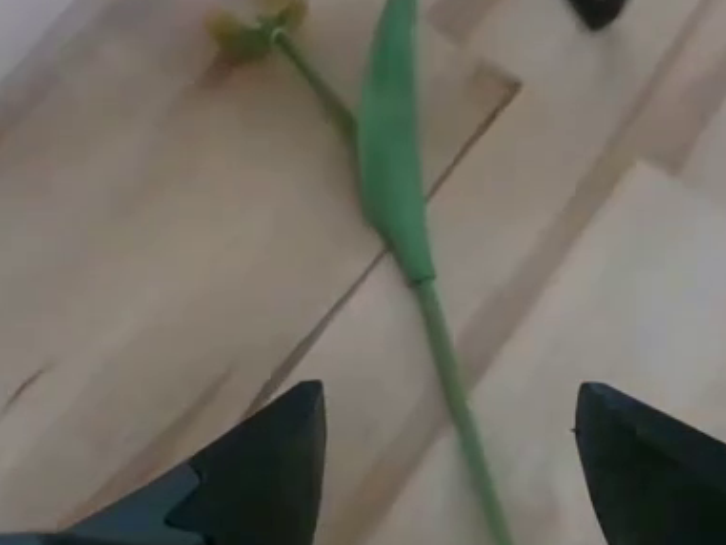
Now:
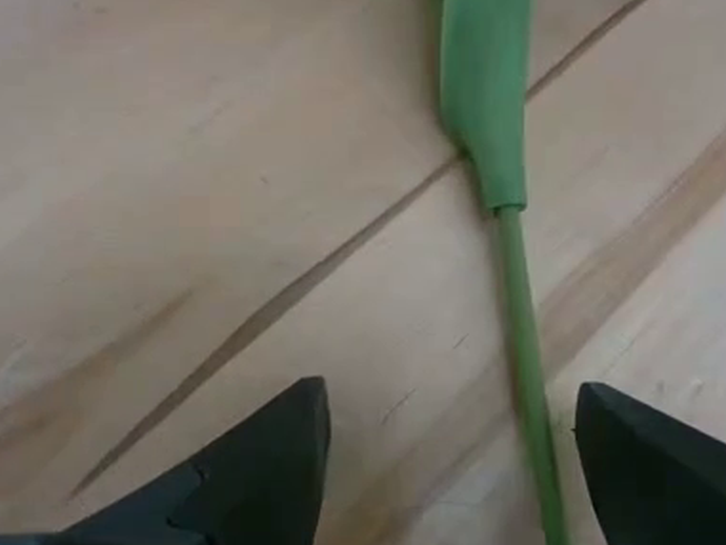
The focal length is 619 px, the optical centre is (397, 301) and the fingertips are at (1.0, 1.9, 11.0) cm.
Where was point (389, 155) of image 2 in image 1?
[342, 256]
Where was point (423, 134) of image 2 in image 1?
[362, 234]
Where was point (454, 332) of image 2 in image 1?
[401, 374]
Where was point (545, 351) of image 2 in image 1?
[464, 376]
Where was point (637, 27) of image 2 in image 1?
[506, 125]
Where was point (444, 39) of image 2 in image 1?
[363, 165]
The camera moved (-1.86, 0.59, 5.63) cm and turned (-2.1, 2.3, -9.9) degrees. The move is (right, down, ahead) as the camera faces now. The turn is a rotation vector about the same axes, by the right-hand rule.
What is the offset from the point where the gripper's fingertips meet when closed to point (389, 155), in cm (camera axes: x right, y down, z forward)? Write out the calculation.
Same point in image 1: (342, 256)
Lens distortion: small
Corrected for the turn = (342, 256) rotated by (2.1, -2.3, 9.9) degrees = (327, 222)
Shift in y = 222 − 155 = 67 px
Pixels from centre = 222 − 301 = -79 px
Depth = (focal length × move down − pixels from centre × move ahead) ÷ shift = (619 × 0.59 − (-79) × 5.63) ÷ 67 = (365.21 − (-444.77)) ÷ 67 = 809.98 ÷ 67 = 12.1 cm
Right of the camera = (x − centre x) × depth ÷ focal length = (389 − 397) × 12.1 ÷ 619 = -0.2 cm
Down from the camera = (y − centre y) × depth ÷ focal length = (155 − 301) × 12.1 ÷ 619 = -2.9 cm
From the fingertips = (right, down, depth) − fingertips = (-0.2, -2.9, 12.1) − (1.0, 1.9, 11.0) = (-1.2, -4.8, 1.1) cm
Would closing now pinch that exact spot? no
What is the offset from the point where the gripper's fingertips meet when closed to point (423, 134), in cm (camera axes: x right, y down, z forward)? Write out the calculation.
Same point in image 1: (362, 234)
Lens distortion: small
Corrected for the turn = (362, 234) rotated by (2.1, -2.3, 9.9) degrees = (351, 204)
Shift in x = 351 − 423 = -72 px
Pixels from centre = 351 − 397 = -46 px
Depth = (focal length × move right − pixels from centre × move ahead) ÷ shift = (619 × (-1.86) − (-46) × 5.63) ÷ (-72) = (-1151.34 − (-258.98)) ÷ (-72) = -892.36 ÷ (-72) = 12.4 cm
Right of the camera = (x − centre x) × depth ÷ focal length = (423 − 397) × 12.4 ÷ 619 = 0.5 cm
Down from the camera = (y − centre y) × depth ÷ focal length = (134 − 301) × 12.4 ÷ 619 = -3.3 cm
From the fingertips = (right, down, depth) − fingertips = (0.5, -3.3, 12.4) − (1.0, 1.9, 11.0) = (-0.5, -5.2, 1.4) cm
Would closing now pinch that exact spot? no
